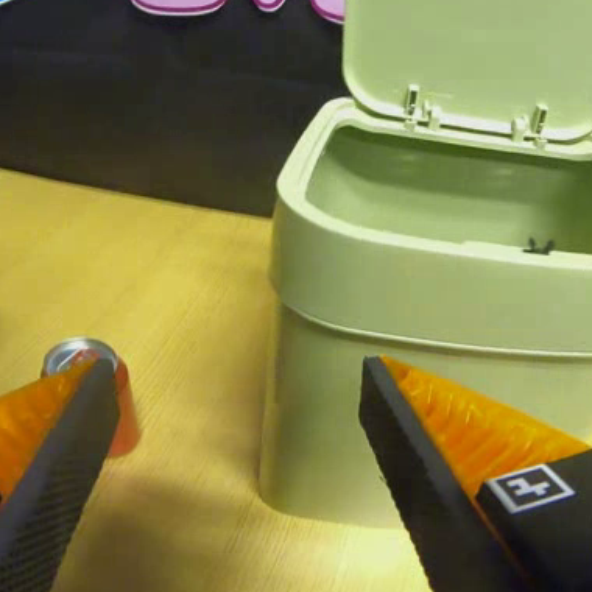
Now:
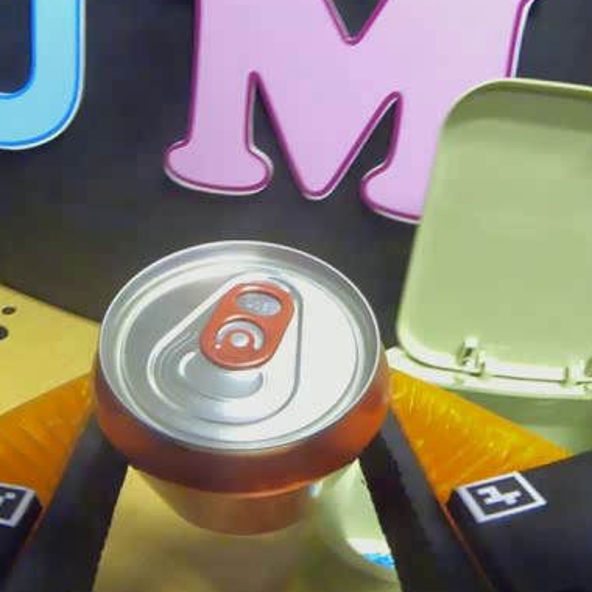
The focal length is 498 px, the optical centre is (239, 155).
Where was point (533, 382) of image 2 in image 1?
[482, 134]
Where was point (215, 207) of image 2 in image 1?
[179, 32]
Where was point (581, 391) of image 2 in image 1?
[532, 147]
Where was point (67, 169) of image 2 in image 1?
[40, 29]
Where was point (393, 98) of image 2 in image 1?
out of view
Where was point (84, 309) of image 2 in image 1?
[64, 172]
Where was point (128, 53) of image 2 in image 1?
out of view
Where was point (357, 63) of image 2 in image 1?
out of view
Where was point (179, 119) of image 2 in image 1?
out of view
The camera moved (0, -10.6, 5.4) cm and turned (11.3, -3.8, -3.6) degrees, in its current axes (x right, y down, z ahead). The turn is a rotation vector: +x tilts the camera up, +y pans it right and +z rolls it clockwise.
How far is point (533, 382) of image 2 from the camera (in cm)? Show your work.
Match in image 1: (482, 134)
Lens distortion: too large to triangulate
Depth ≈ 23.2 cm
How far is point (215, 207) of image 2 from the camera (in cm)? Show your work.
Match in image 1: (179, 32)
Lens distortion: too large to triangulate
Depth ≈ 53.2 cm
